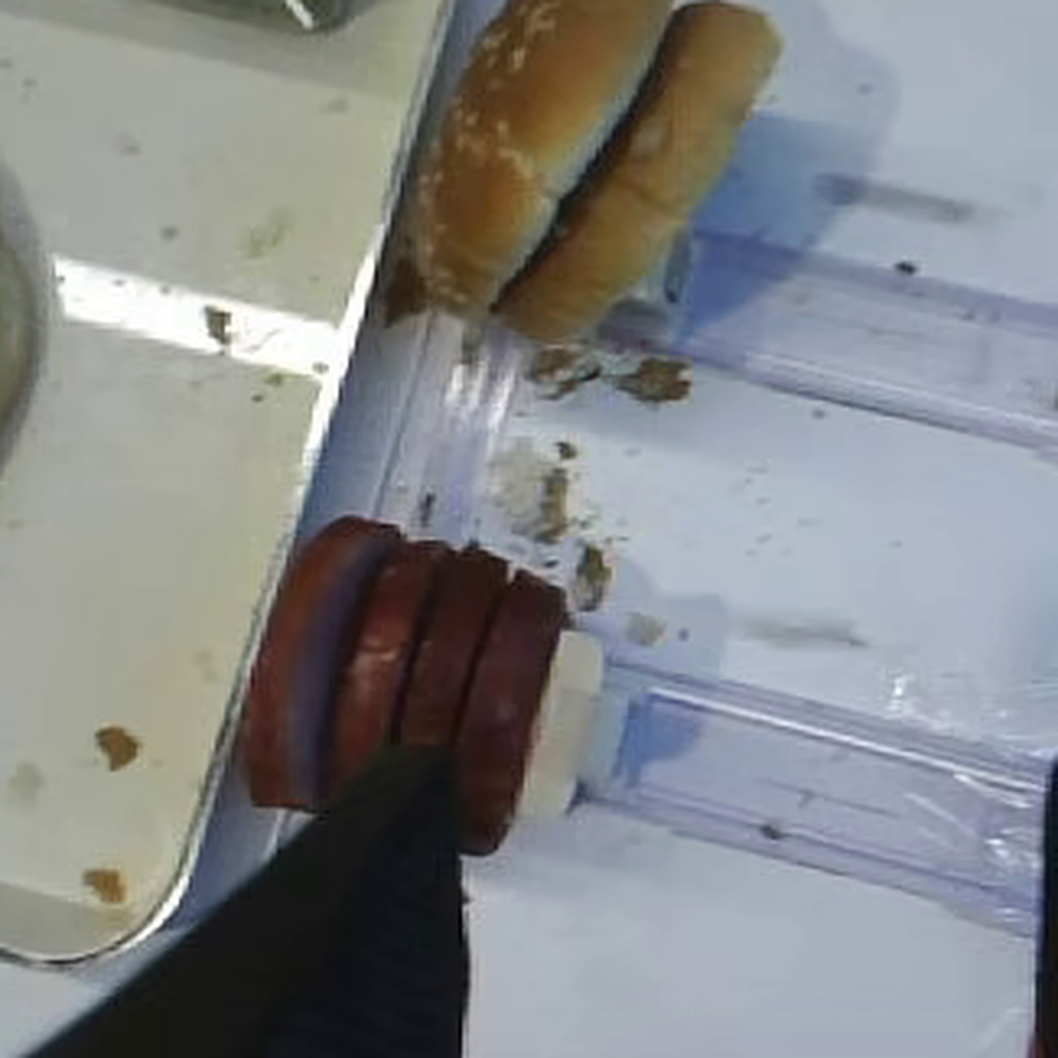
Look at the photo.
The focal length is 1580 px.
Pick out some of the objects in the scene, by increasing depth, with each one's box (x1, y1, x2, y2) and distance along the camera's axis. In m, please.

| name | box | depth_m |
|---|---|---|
| burger patty | [456, 573, 570, 856] | 0.321 |
| clear plastic holder | [583, 658, 1045, 931] | 0.367 |

